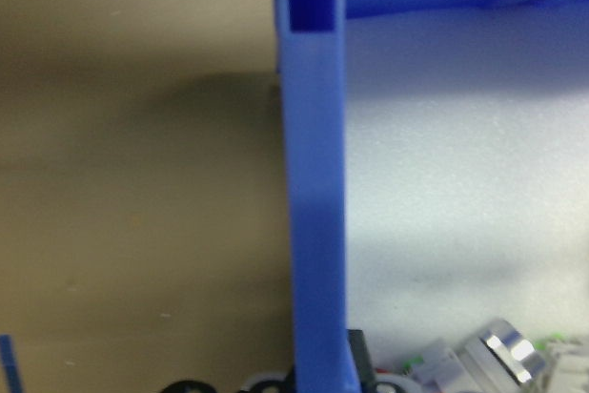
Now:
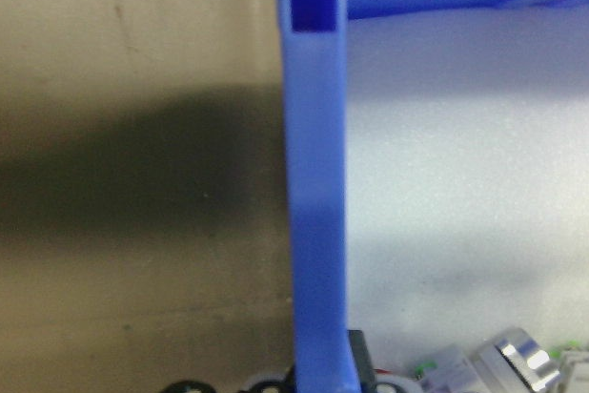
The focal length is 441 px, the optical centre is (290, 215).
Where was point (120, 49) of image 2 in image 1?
out of view
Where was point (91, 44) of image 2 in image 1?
out of view
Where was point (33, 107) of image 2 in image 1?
out of view
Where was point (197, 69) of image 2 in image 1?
out of view
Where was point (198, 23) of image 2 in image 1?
out of view
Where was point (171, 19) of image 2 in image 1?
out of view
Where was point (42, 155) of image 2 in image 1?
out of view
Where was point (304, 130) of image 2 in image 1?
moved
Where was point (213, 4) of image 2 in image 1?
out of view
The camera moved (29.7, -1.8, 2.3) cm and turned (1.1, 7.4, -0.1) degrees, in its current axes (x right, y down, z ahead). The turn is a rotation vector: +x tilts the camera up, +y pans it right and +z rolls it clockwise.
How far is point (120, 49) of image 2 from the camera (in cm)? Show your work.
Match in image 1: out of view, so can't triangulate
Depth ≈ 24.7 cm
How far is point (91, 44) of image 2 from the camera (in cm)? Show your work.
Match in image 1: out of view, so can't triangulate
Depth ≈ 24.4 cm
